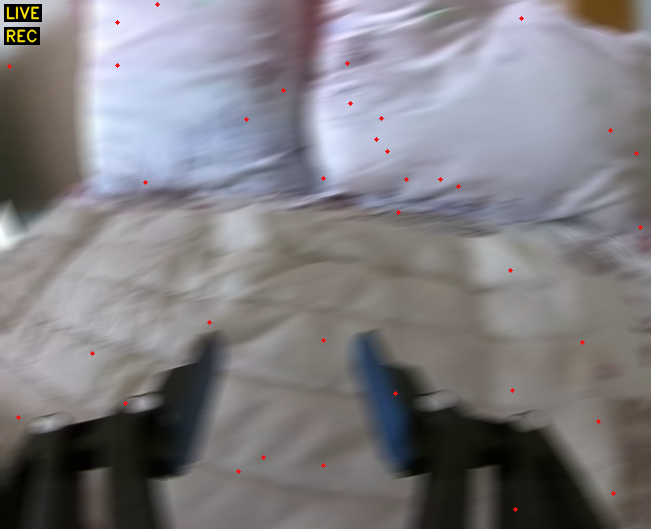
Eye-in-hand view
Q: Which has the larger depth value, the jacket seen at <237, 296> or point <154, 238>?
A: point <154, 238>
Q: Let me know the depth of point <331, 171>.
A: about 408mm
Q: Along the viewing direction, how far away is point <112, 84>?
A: about 381mm
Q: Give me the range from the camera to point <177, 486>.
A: about 146mm
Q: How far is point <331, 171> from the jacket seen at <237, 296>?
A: about 216mm
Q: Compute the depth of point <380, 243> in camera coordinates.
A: about 325mm
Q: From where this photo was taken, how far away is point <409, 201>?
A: about 387mm
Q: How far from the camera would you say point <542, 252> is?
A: about 328mm
